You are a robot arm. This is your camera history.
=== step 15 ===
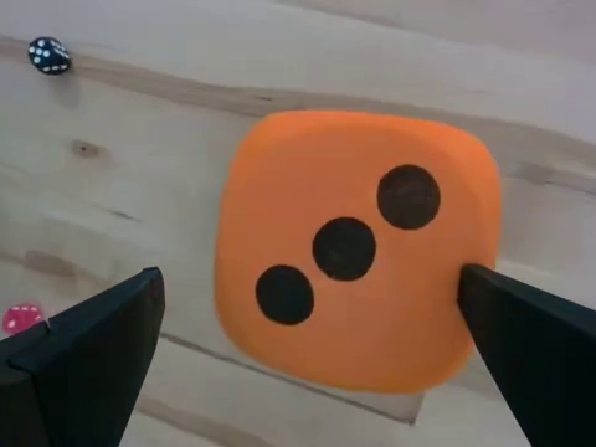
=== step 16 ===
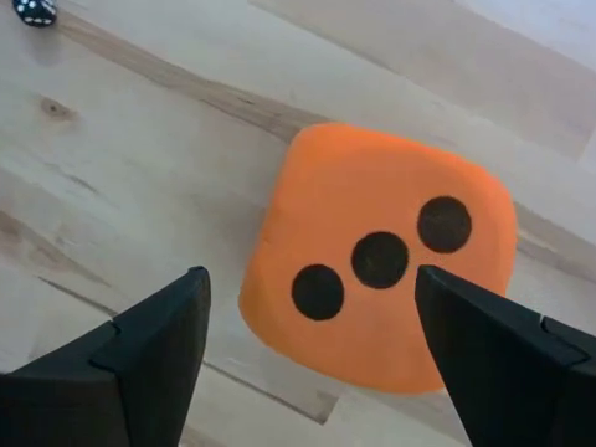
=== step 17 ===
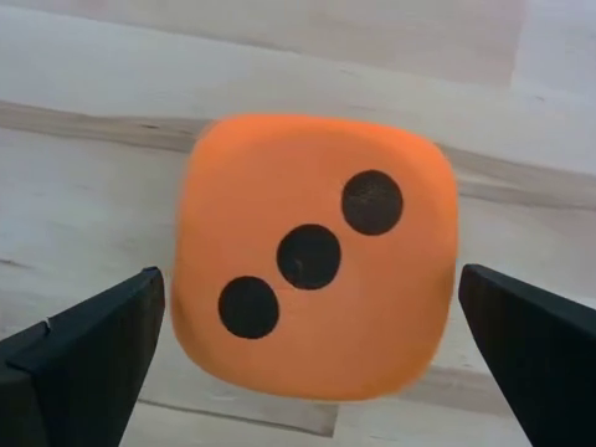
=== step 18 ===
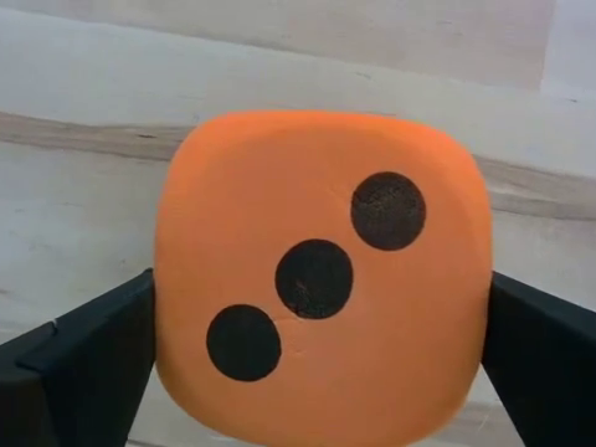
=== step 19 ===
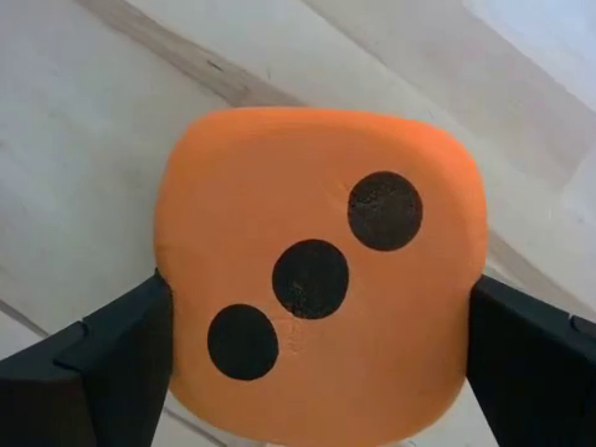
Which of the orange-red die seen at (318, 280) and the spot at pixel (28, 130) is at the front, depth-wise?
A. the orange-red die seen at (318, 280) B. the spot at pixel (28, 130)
A

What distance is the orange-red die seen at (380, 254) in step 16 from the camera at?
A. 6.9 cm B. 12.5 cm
B

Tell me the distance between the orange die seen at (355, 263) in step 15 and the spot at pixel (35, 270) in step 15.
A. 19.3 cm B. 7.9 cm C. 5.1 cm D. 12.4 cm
A

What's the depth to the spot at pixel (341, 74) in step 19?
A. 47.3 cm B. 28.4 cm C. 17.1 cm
C

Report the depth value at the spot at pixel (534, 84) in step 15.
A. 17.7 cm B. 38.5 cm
A

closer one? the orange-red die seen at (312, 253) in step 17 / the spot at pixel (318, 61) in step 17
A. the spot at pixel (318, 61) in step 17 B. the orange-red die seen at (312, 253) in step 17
B

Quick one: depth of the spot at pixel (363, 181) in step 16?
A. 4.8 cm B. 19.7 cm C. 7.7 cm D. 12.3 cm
D

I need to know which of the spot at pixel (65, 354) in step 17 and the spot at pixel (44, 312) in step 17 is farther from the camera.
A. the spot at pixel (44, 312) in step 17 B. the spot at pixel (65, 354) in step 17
A

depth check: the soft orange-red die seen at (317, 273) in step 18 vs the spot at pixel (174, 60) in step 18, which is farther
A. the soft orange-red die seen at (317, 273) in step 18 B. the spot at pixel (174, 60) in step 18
B

